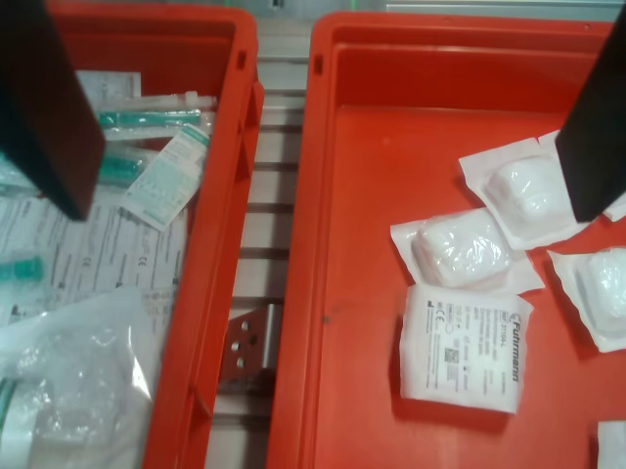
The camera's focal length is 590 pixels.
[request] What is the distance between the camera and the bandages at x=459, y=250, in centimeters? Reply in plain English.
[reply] The camera sees the bandages at x=459, y=250 at a depth of 39.1 centimeters.
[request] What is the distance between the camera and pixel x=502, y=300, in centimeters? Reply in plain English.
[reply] The camera sees pixel x=502, y=300 at a depth of 36.8 centimeters.
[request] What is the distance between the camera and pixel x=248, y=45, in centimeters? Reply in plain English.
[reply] The camera sees pixel x=248, y=45 at a depth of 42.7 centimeters.
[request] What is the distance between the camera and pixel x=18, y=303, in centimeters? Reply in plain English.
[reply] The camera sees pixel x=18, y=303 at a depth of 39.1 centimeters.
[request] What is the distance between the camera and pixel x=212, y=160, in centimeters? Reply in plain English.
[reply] The camera sees pixel x=212, y=160 at a depth of 37.6 centimeters.
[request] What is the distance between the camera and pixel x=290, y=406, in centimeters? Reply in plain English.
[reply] The camera sees pixel x=290, y=406 at a depth of 29.4 centimeters.
